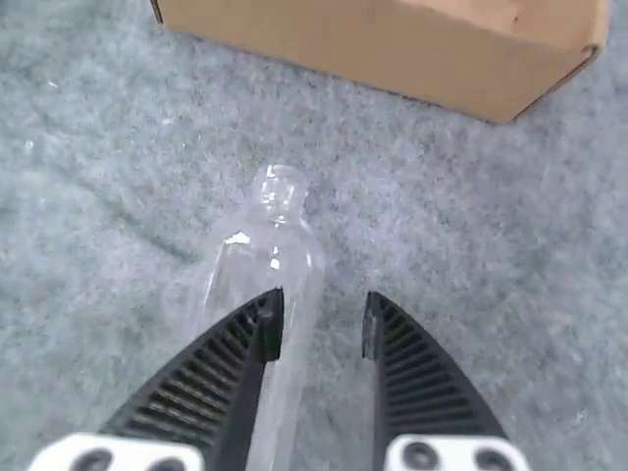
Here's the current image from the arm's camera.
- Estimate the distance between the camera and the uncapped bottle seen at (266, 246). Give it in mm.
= 168
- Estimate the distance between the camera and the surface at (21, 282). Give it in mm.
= 156
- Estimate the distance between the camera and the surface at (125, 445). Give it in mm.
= 76
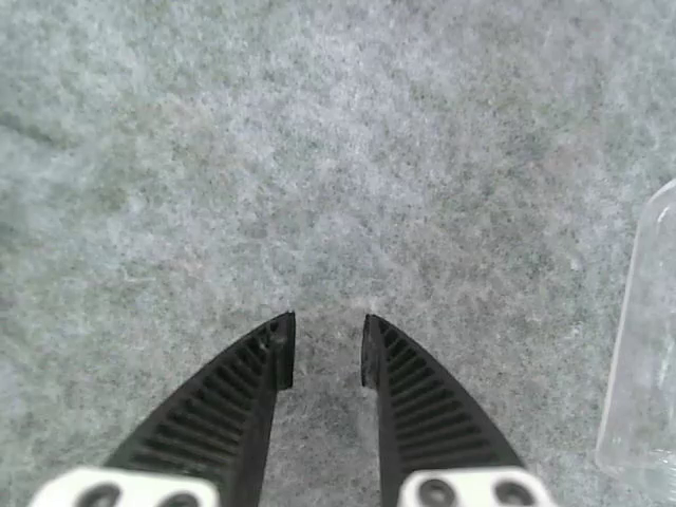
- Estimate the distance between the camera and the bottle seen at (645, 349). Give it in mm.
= 177
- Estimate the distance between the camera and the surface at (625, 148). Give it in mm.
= 181
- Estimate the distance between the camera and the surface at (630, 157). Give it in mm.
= 181
